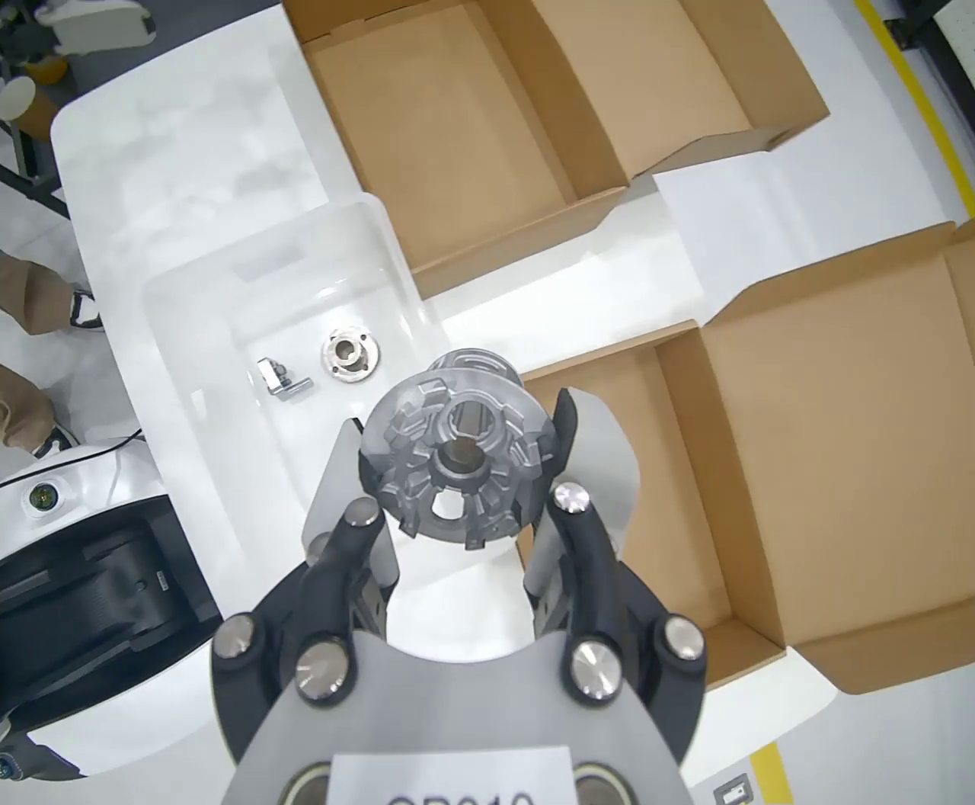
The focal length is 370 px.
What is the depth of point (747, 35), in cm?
34.2
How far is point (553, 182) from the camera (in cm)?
38.9
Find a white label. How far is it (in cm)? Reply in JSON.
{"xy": [509, 775], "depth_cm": 4.6}
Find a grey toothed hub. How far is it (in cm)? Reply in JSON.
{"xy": [461, 426], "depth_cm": 10.6}
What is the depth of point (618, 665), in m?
0.06
